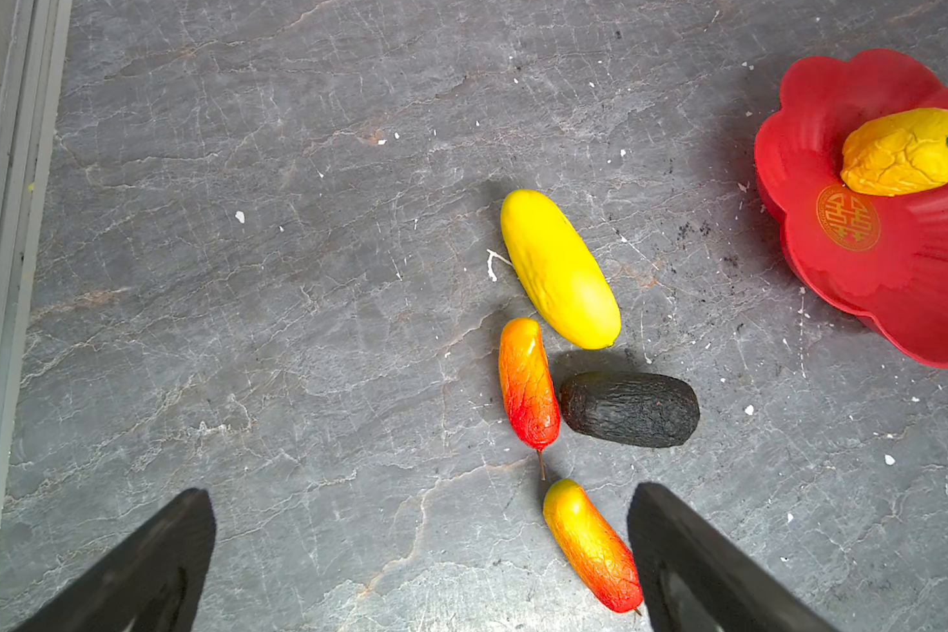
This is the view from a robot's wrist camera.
Q: Compared to 0.02 m, is the orange-red fruit at (529, 395) wider?
A: yep
Q: what depth is the yellow fruit at (907, 151) at
(Unit: metres)
A: 0.341
Q: Could you work out the distance between the fruit bowl at (928, 261) and the orange-red fruit at (529, 395) (metres)?
A: 0.371
Q: Which of the orange-red fruit at (529, 395) and the fruit bowl at (928, 261) is at the front, depth-wise?
A: orange-red fruit
